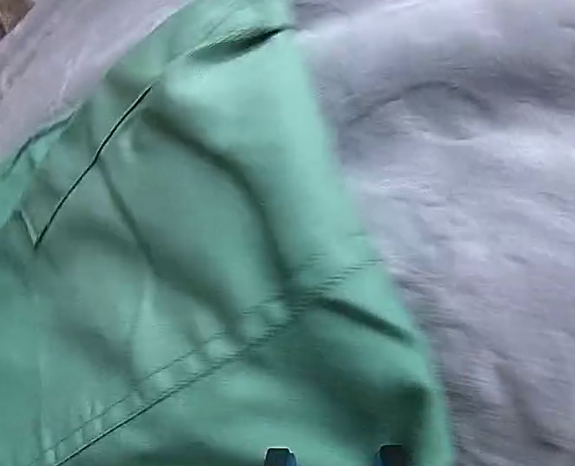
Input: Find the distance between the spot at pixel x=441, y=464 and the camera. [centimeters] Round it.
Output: 10 cm
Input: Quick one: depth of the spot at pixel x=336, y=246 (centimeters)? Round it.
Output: 13 cm
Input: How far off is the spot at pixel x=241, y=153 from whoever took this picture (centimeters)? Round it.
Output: 14 cm
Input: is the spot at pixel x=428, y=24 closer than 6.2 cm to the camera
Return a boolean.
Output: false
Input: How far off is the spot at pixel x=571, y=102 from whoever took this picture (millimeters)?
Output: 120 mm
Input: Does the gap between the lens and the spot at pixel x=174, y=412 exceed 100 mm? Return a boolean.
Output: true
